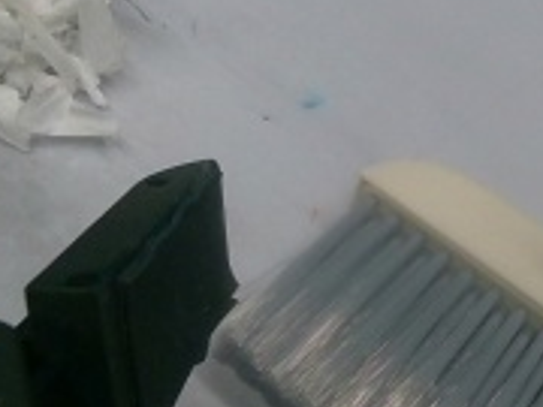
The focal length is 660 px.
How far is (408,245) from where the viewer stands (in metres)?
0.203

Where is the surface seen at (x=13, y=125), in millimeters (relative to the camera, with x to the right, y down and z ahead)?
(-79, -25, 224)

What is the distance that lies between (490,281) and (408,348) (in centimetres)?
3.5

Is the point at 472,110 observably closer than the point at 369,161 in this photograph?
No

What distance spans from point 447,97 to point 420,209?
96 millimetres

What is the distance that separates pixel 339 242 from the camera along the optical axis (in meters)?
0.205

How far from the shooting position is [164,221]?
0.271 feet

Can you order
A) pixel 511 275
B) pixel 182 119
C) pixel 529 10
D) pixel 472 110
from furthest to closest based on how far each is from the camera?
pixel 529 10
pixel 472 110
pixel 182 119
pixel 511 275

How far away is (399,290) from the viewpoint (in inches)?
7.58

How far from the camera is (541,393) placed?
17.2 centimetres

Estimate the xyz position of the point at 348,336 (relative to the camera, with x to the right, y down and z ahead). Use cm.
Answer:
(2.2, 3.7, 18.2)

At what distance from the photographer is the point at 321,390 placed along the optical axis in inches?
6.80

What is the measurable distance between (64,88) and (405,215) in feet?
0.401

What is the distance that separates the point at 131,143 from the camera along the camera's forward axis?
0.232m

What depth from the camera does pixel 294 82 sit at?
10.67 inches

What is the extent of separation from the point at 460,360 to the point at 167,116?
0.437 ft

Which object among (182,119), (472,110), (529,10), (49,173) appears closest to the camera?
(49,173)

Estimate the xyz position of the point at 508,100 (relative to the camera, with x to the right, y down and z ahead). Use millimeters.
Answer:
(110, -48, 291)

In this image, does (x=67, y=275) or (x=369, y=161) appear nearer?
(x=67, y=275)

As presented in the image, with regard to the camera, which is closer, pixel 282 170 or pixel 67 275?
pixel 67 275

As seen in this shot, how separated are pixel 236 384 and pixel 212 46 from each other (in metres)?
0.152

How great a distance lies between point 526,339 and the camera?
18.3 centimetres

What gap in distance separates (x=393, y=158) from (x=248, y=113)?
0.057 meters
